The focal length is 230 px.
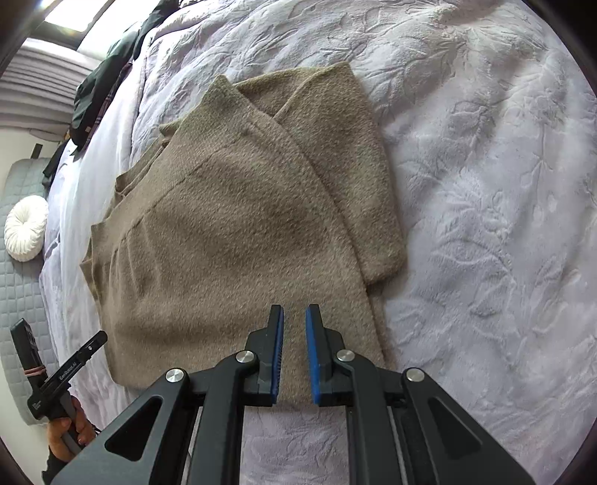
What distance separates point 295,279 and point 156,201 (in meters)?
0.15

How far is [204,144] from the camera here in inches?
6.87

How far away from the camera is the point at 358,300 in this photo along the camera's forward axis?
12.5 centimetres

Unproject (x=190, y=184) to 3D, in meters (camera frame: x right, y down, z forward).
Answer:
(-0.087, -0.060, 0.173)

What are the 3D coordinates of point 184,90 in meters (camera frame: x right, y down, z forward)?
(-0.128, -0.194, 0.194)

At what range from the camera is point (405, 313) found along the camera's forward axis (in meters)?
0.12

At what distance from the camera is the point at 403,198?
123mm

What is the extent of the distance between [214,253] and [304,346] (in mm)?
93

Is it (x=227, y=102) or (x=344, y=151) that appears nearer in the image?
(x=344, y=151)

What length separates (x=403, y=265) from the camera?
122mm

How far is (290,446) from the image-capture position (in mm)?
137

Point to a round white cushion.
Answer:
(26, 228)

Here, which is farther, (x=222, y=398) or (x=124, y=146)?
(x=124, y=146)

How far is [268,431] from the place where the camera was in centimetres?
14.5

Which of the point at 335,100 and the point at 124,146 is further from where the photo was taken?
the point at 124,146

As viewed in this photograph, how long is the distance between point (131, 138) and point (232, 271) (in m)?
0.32

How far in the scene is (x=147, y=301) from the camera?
195 mm
